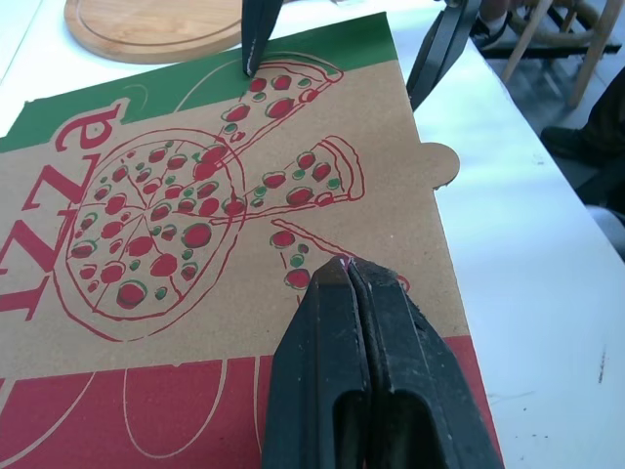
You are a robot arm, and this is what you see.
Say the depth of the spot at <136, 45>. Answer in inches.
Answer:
It's roughly 12.7 in from the lens.
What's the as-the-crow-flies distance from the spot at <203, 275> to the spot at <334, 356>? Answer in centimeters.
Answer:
It's about 7.0 cm.
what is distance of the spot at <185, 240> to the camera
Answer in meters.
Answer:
It's roughly 0.130 m from the lens.
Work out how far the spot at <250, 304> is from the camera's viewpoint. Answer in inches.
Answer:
It's about 4.3 in away.
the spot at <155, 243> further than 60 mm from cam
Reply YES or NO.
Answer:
YES
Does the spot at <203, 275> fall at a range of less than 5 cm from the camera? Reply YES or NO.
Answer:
NO
